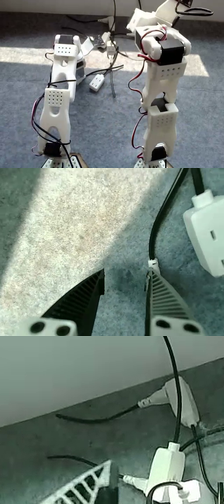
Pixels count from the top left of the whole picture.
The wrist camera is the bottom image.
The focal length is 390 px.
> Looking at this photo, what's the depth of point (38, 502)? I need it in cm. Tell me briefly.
From where the picture was taken, point (38, 502) is about 48 centimeters away.
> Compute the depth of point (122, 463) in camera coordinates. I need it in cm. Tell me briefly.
The range from the camera to point (122, 463) is 45 centimeters.
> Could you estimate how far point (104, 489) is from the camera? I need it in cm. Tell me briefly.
In this image, the depth of point (104, 489) is roughly 11 centimeters.
